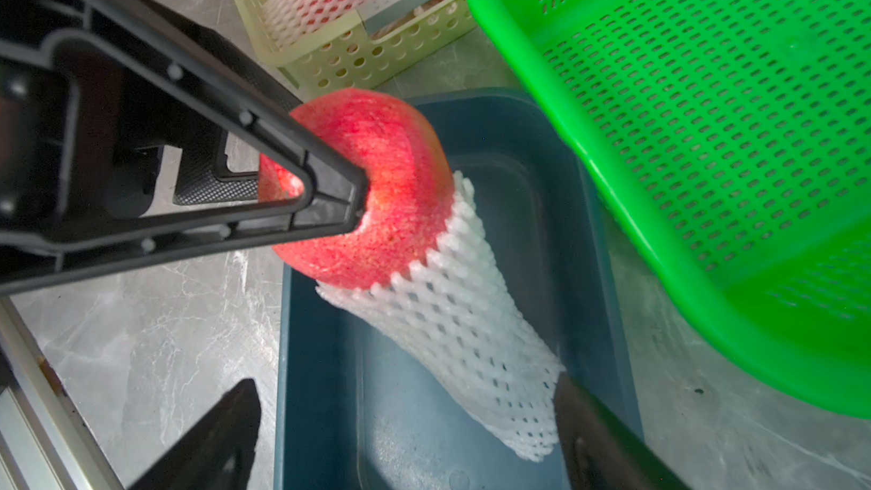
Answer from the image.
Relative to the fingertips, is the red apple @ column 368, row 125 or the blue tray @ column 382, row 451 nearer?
red apple
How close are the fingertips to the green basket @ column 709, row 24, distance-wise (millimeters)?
304
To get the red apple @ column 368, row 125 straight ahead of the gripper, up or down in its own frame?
up
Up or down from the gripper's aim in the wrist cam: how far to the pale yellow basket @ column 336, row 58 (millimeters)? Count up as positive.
55
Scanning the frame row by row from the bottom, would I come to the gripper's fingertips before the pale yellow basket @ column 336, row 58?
yes
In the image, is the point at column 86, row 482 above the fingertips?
no
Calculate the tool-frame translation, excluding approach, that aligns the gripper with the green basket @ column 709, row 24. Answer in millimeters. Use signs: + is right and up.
(206, 75)
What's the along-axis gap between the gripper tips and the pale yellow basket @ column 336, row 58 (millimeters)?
198
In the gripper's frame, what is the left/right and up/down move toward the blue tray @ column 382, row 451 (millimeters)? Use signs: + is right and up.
(-17, -145)
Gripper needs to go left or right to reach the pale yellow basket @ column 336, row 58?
left
